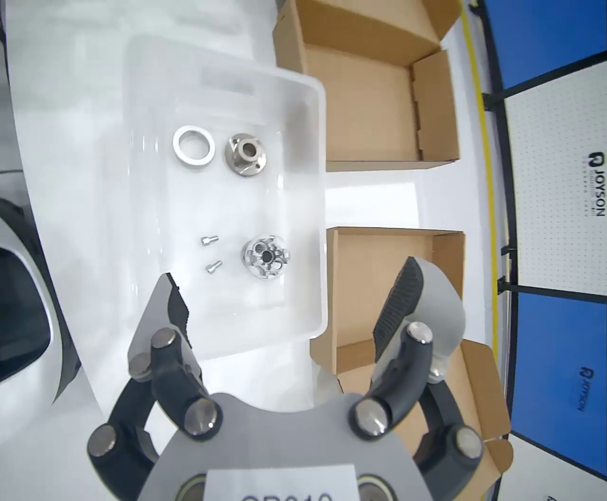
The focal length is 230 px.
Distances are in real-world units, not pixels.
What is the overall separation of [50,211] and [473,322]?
6.903 feet

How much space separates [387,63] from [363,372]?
550mm

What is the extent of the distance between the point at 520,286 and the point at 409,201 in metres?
1.850

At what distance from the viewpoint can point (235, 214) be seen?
320 mm

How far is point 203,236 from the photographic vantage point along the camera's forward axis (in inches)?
11.98

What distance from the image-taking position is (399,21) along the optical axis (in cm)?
34.6

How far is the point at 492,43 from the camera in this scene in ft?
4.323

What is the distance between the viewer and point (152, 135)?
269 mm

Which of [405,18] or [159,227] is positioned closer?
[159,227]

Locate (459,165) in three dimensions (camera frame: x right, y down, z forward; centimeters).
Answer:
(102.0, -53.3, 137.9)

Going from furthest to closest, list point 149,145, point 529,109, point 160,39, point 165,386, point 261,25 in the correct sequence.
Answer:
point 529,109 > point 261,25 > point 149,145 > point 160,39 > point 165,386

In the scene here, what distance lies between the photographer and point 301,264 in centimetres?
32.3

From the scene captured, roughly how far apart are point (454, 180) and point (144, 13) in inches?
63.71

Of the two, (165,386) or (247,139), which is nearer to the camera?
(165,386)

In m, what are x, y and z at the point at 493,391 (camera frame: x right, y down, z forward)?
(0.364, 0.257, 0.400)

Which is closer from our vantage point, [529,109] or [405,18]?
[405,18]

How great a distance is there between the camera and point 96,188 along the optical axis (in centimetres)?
24.9

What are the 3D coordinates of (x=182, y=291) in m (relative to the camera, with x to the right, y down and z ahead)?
(-0.147, 0.053, 0.297)

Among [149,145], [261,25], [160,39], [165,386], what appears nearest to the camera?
[165,386]

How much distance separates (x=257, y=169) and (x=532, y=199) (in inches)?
77.38

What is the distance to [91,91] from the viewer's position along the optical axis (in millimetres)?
238

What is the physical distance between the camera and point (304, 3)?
282 millimetres

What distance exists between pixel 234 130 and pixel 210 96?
5.3cm
